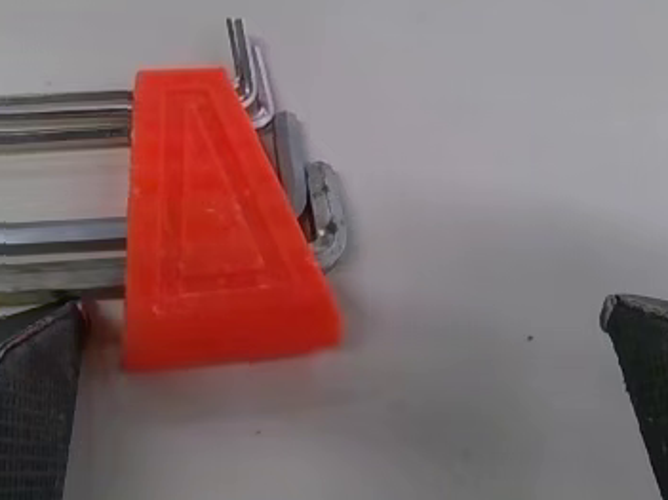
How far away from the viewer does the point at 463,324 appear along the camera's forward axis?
12.1cm

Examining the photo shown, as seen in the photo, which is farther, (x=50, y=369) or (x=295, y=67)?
(x=295, y=67)

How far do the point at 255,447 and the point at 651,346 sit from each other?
0.052 metres

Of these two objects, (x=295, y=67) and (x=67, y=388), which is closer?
(x=67, y=388)

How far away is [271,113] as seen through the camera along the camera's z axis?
131 millimetres

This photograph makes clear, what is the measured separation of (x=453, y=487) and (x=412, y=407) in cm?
1.3

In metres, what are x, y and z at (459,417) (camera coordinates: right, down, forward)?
(0.018, 0.025, 0.113)

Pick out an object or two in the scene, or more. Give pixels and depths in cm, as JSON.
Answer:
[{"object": "hex key holder", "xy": [214, 223], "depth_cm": 10.5}]

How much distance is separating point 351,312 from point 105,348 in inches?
1.49

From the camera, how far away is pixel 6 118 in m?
0.118

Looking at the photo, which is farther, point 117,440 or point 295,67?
point 295,67

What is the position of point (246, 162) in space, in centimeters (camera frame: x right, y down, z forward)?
(-1.3, -1.3, 11.2)

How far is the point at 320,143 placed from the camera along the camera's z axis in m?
0.132

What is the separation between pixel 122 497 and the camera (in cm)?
9.6

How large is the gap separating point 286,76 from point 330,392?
59 mm

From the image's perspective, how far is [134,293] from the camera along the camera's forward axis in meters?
0.096

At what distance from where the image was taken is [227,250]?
103 mm

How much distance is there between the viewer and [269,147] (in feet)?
0.419
